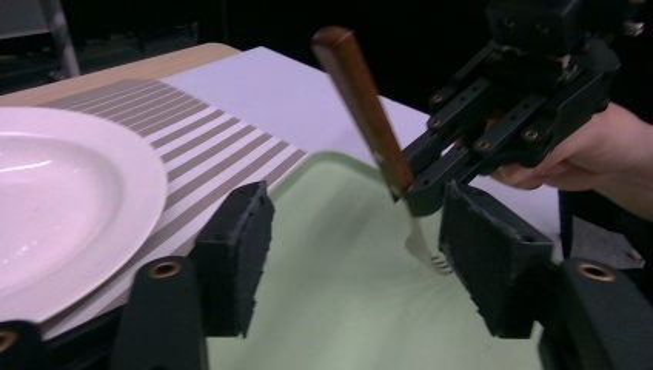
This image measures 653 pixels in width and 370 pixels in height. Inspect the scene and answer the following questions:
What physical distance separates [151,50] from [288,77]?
208.8cm

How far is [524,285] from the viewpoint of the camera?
68 mm

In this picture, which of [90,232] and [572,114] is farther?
[90,232]

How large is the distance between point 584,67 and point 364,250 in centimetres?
18.7

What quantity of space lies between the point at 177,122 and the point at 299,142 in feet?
0.440

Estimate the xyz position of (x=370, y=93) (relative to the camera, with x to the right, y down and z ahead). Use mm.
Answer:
(18, -37, 136)

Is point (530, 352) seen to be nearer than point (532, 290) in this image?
No

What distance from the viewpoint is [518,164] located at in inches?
6.66

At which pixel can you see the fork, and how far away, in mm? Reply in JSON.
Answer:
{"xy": [362, 100], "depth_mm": 136}

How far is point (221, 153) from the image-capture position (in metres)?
0.339

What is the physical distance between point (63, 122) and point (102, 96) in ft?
0.383

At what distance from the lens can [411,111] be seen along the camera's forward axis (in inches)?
19.46

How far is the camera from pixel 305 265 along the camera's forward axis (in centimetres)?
25.4

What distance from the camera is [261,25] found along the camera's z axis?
4.245 feet

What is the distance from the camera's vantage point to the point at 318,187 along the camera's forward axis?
0.326m

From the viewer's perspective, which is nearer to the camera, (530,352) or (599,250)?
(530,352)

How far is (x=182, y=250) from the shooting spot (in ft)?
0.802

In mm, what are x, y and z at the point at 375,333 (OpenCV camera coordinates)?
(33, 100, 225)
